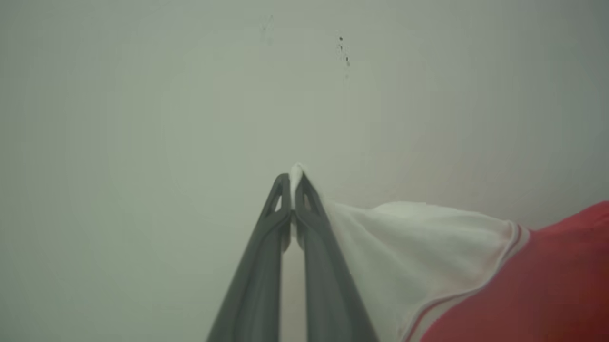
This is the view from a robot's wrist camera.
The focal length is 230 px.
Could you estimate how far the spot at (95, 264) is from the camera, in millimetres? Close to 269 mm.
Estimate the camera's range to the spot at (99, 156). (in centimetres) Roughly 26.8 cm.
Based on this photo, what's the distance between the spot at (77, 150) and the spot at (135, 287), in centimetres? Somewhere around 18.0 cm.
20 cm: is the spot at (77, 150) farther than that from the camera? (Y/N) Y
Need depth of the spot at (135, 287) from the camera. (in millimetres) It's roughly 273 mm from the lens.
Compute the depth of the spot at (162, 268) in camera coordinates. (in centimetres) Depth: 27.4 cm.
